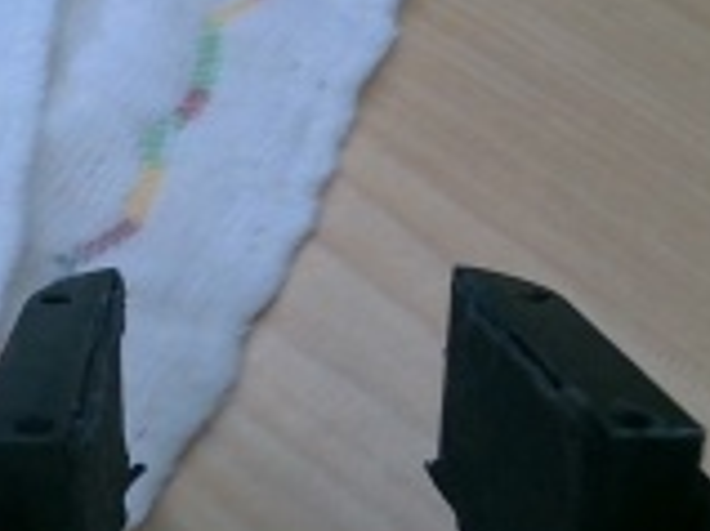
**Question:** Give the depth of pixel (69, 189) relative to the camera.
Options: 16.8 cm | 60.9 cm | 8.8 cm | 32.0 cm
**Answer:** 16.8 cm

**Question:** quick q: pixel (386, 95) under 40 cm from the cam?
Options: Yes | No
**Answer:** Yes

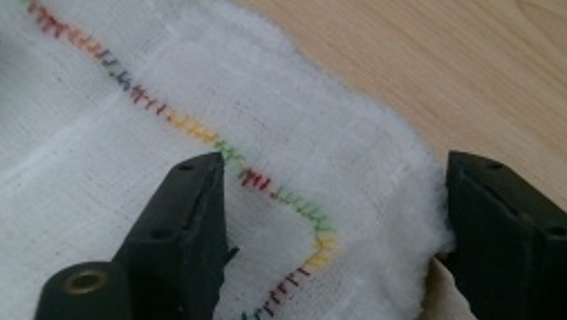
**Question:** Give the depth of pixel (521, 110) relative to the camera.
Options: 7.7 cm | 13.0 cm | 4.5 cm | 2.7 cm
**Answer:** 13.0 cm

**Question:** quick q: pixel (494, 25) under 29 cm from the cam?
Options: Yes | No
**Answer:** Yes

